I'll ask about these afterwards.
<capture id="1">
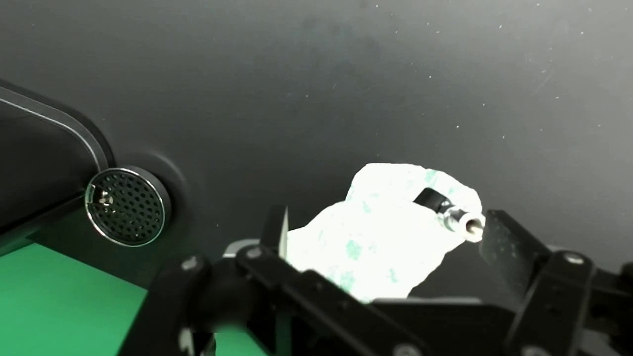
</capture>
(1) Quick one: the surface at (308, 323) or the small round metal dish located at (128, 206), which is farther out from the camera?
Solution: The small round metal dish located at (128, 206) is the more distant one.
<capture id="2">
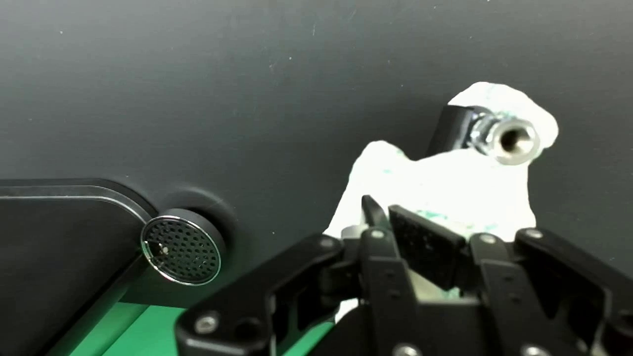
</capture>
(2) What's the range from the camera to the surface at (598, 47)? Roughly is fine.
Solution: I'd say 10 in.
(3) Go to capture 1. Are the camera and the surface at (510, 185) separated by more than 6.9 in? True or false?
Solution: True
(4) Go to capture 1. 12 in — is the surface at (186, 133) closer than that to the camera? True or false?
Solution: False
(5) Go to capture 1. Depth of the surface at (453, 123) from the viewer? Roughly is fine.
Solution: About 14 in from the camera.
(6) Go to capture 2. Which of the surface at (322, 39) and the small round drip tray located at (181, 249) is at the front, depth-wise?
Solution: The surface at (322, 39) is nearer.
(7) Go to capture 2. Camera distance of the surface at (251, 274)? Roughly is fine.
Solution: Somewhere near 4 in.
